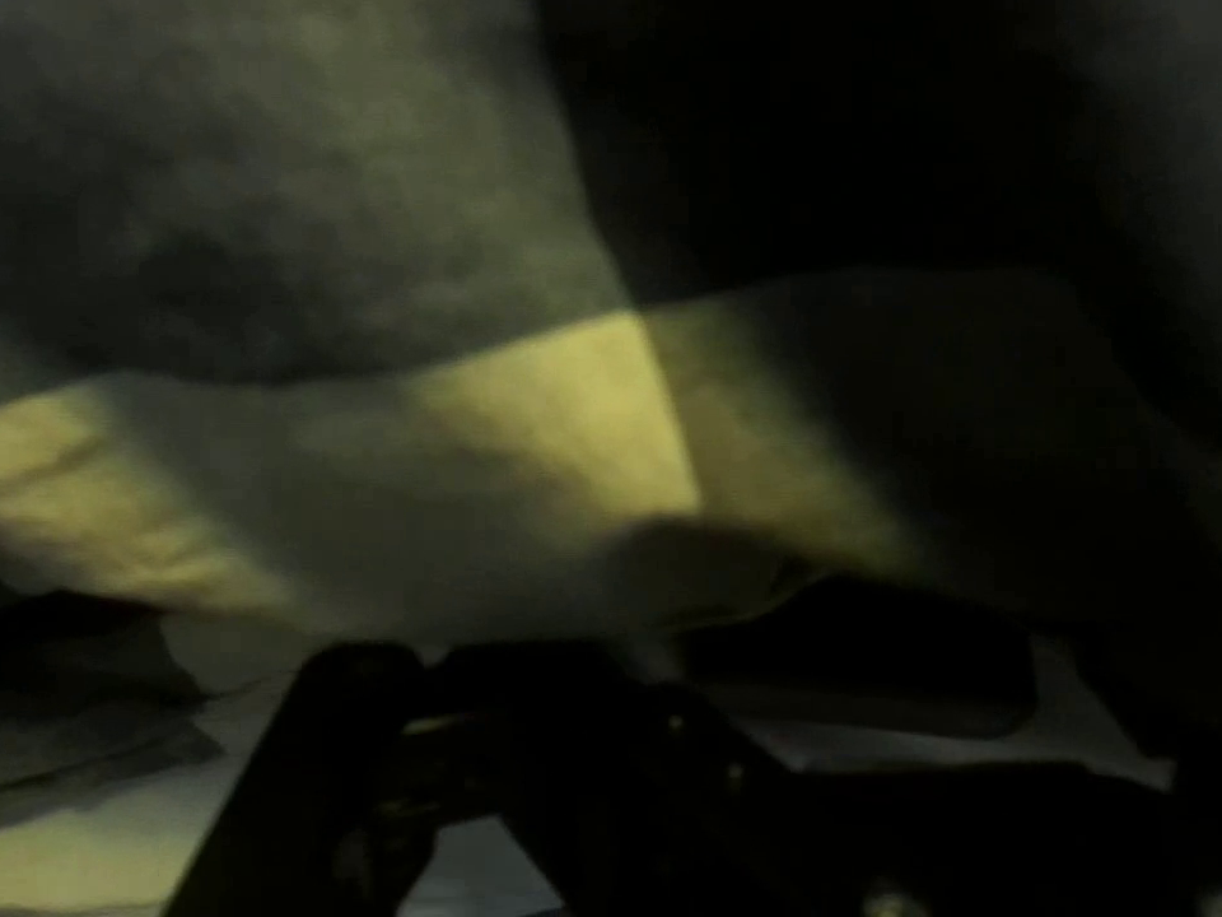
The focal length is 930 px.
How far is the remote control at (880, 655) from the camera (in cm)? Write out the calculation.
True size ≈ 5.3 cm
Edges: (677, 636), (1034, 670)
Size in pixels = √((1034 − 677)² + (670 − 636)²) = 359 px
Depth = focal length × true size / size in pixels = 930 × 5.3 / 359 = 13.7 cm
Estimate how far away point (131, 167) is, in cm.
6.0
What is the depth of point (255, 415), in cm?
7.2
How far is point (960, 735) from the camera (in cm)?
14.2
